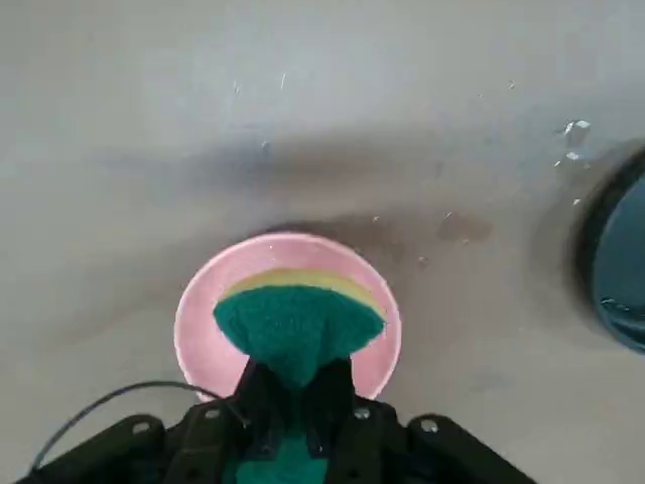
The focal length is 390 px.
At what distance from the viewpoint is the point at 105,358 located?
0.292 meters

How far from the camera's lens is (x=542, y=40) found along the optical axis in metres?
0.241

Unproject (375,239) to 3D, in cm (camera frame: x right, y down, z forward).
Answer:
(3.5, -0.5, 27.5)

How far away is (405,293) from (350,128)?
0.410 ft

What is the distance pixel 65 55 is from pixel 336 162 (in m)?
0.175

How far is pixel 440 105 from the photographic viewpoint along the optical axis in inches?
9.84

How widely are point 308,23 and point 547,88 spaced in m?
0.158

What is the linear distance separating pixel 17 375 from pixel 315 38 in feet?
1.062

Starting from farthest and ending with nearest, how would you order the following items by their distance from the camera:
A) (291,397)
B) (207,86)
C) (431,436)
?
(207,86) > (291,397) > (431,436)

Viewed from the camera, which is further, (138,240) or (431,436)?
(138,240)

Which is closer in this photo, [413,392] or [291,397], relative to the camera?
[291,397]

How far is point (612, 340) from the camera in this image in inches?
12.25

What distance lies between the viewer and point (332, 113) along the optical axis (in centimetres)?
24.8

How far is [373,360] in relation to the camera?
0.258m

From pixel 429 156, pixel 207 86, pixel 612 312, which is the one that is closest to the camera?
pixel 207 86

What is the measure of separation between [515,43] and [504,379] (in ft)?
0.817

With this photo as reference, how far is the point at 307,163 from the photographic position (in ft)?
0.842

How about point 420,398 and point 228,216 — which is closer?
point 228,216

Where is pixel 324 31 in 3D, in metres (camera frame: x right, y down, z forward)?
(-0.001, -0.129, 0.234)

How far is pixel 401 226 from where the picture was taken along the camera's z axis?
273mm

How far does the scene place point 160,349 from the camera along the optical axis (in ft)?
0.958

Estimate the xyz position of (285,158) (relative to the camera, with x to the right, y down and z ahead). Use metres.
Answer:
(-0.026, -0.057, 0.255)
